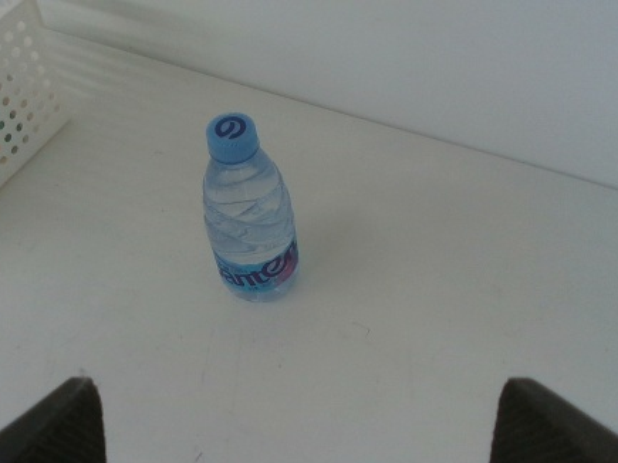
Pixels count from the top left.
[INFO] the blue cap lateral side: left
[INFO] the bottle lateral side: left
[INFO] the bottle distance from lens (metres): 0.423
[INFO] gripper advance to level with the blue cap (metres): 0.291
